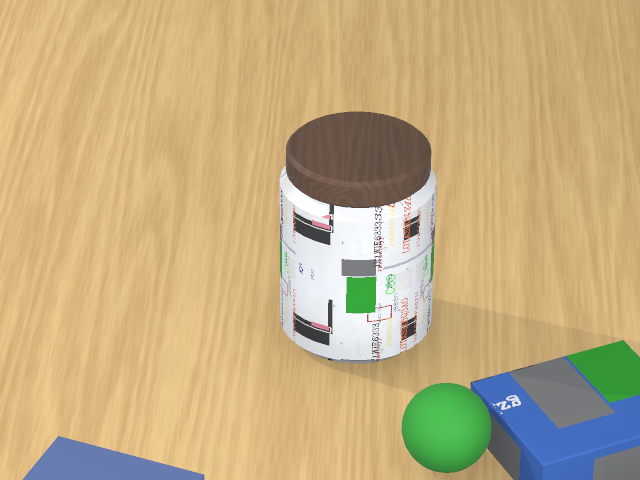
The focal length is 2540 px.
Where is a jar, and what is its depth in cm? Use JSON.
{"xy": [357, 237], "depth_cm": 123.9}
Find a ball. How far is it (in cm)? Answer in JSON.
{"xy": [446, 427], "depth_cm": 118.7}
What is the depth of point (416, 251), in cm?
125.9
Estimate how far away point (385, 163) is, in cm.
124.3
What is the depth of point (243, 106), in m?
1.507
